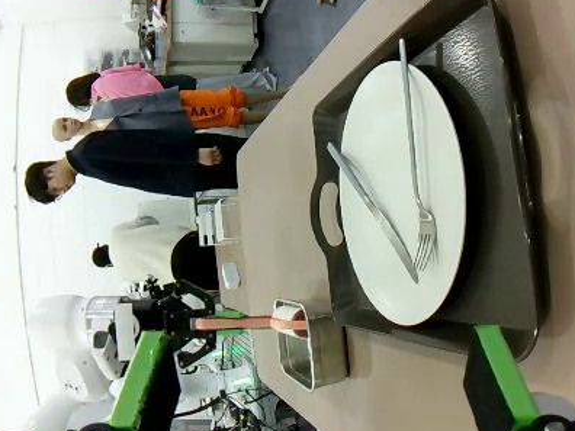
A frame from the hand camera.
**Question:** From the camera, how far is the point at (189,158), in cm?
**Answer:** Roughly 247 cm.

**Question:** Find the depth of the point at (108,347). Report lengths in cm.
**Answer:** Roughly 69 cm from the viewpoint.

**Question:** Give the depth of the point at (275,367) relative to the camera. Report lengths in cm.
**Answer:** The camera is 113 cm from the point at (275,367).

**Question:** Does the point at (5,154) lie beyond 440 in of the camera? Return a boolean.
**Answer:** False

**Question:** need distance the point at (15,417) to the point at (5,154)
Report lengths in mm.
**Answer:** That's roughly 2524 mm.

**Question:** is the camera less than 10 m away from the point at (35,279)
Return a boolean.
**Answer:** True

